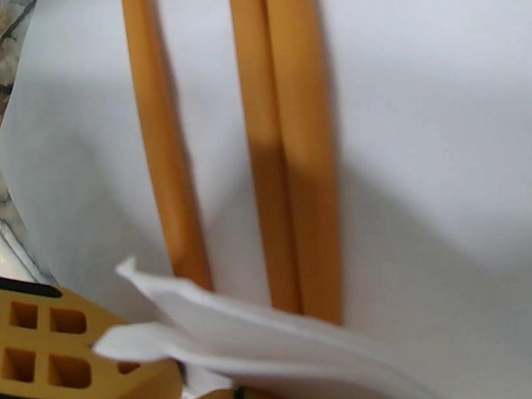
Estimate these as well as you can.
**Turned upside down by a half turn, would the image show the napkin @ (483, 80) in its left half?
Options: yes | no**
yes

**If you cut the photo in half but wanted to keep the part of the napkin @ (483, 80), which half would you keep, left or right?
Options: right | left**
right

